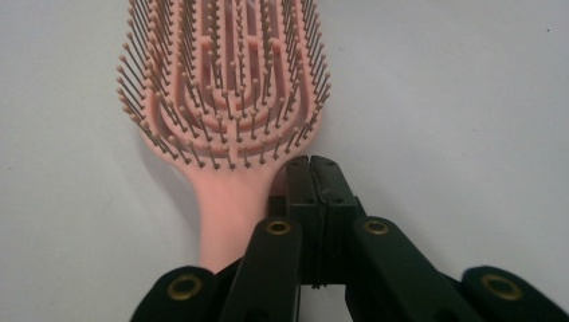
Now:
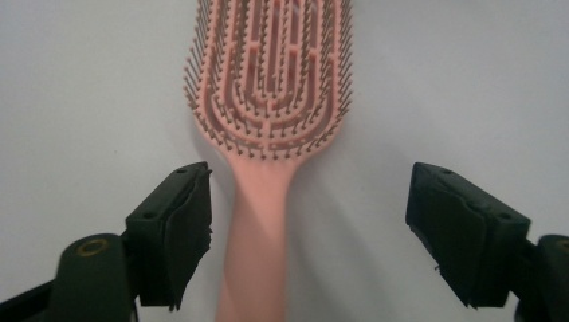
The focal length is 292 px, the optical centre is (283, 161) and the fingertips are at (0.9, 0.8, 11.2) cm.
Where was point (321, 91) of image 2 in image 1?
[266, 61]
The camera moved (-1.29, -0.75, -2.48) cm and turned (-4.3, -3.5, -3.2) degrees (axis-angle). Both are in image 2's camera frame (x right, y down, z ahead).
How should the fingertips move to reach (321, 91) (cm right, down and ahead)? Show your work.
Same point in image 1: (266, 61)
Lens distortion: small
With the camera's turn undone = (266, 61) rotated by (4.3, 3.5, 3.2) degrees = (290, 36)
Shift in y = 36 - 91 = -55 px
Pixels from centre = 36 - 161 = -125 px
Depth = (focal length · move down - pixels from centre · move ahead) / shift = (292 · (-0.75) - (-125) · (-2.48)) / (-55) = (-219 - 310) / (-55) = -529 / (-55) = 9.6 cm
Right of the camera = (x - centre x) · depth / focal length = (321 - 283) · 9.6 / 292 = 1.2 cm
Down from the camera = (y - centre y) · depth / focal length = (91 - 161) · 9.6 / 292 = -2.3 cm
Offset = (right, down, depth) - fingertips = (1.2, -2.3, 9.6) - (0.9, 0.8, 11.2) = (0.3, -3.1, -1.6) cm
Is that point where the fingertips would close? no
